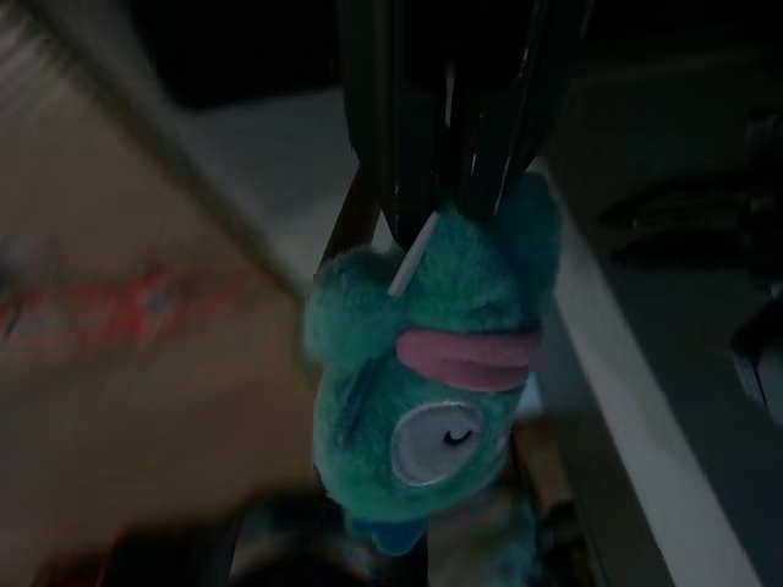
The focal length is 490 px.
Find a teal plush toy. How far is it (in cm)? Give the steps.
Location: (428, 363)
Endpoints: (305, 318), (524, 381)
Apparent size = √((524 - 305)² + (381 - 318)²) = 228 px
True size ≈ 5.0 cm
Depth = focal length · true size / apparent size = 490 · 5.0 / 228 = 10.7 cm
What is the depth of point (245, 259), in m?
0.168
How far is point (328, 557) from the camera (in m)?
0.300
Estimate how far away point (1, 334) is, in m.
0.180
